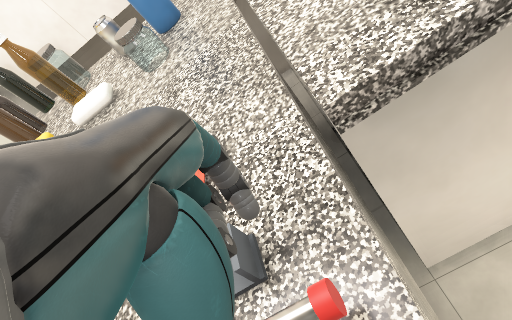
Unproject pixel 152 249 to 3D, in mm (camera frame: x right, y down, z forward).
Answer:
(-25, 22, 85)

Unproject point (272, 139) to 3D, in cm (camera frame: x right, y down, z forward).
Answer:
(2.4, -3.0, 51.2)

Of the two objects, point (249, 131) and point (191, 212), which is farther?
point (249, 131)

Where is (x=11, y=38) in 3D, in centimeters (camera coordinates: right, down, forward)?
(-83.6, -41.5, 119.1)

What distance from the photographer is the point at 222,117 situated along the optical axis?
24.20 inches

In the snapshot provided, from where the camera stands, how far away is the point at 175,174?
0.107 meters

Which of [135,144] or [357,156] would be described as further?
[357,156]

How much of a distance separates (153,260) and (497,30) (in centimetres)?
46.0

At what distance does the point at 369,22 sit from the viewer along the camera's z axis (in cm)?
45.5

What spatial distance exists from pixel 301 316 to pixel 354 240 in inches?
4.14

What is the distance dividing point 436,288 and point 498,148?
518 millimetres

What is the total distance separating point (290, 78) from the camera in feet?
6.437

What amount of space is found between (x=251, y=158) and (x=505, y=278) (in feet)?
2.886

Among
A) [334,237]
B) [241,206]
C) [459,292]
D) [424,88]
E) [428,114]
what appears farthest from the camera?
[459,292]

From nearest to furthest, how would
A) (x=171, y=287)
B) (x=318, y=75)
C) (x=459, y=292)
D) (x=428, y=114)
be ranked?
(x=171, y=287) → (x=318, y=75) → (x=428, y=114) → (x=459, y=292)

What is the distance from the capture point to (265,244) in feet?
1.375

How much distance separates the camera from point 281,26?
22.50 inches

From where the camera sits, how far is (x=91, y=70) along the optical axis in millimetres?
1215

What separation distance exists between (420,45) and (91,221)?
0.416 meters

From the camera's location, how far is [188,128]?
12.7 cm

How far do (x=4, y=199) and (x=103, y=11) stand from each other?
1352 millimetres

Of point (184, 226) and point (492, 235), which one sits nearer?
point (184, 226)

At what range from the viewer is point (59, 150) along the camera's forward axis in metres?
0.072
